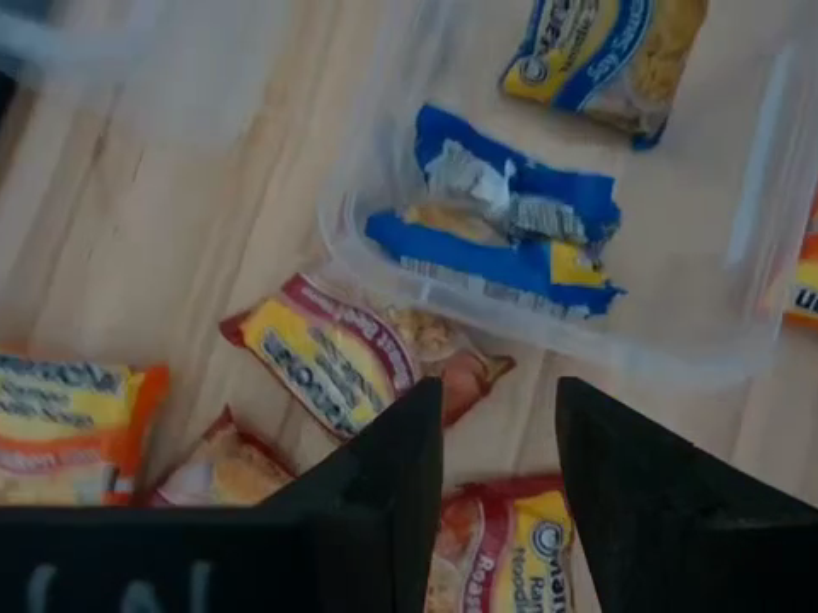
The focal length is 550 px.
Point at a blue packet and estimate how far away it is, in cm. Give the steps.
Position in the image: (532, 273)
Edges: (369, 223), (614, 295)
Size in the image = √((614 - 369)² + (295 - 223)²) = 255 px
Physical size ≈ 11.2 cm
Depth = focal length × physical size / size in the image = 550 × 11.2 / 255 = 24.2 cm
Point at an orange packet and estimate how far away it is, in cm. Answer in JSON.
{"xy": [234, 470], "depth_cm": 31.3}
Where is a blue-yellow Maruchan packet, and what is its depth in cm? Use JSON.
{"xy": [597, 67], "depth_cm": 33.5}
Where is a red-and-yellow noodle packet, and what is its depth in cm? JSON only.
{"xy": [501, 552], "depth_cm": 30.7}
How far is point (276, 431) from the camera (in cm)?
33.9
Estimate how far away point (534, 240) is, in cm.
24.0
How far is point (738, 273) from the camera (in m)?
0.371
